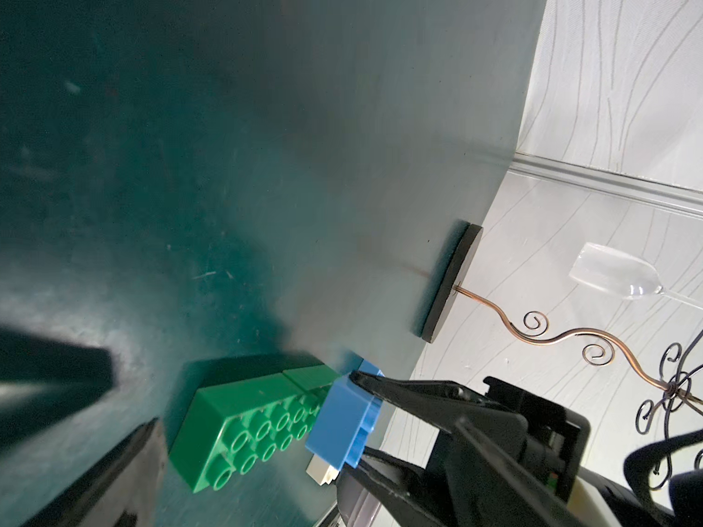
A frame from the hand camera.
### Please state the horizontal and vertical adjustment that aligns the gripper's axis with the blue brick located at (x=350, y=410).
right: 0.8 in, down: 1.6 in

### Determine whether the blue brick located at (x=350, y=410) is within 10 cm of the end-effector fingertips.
yes

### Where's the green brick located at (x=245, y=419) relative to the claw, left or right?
left

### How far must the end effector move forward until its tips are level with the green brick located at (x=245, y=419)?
approx. 1.1 in

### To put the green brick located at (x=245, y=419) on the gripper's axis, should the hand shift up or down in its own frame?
down

